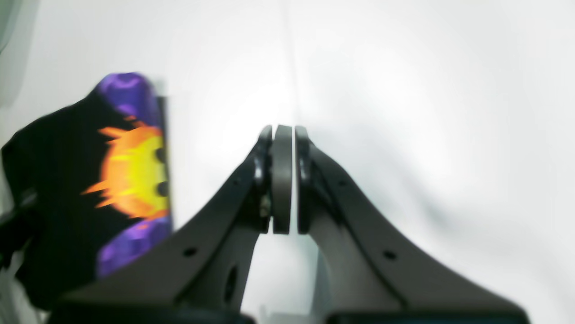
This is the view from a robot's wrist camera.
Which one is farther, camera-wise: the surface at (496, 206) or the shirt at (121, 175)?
the shirt at (121, 175)
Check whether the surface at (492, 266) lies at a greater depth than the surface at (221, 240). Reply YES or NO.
YES
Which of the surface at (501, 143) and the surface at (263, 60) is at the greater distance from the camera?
the surface at (263, 60)
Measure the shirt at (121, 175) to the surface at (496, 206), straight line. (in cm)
27.9cm
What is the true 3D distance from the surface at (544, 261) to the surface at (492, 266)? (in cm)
2.7cm
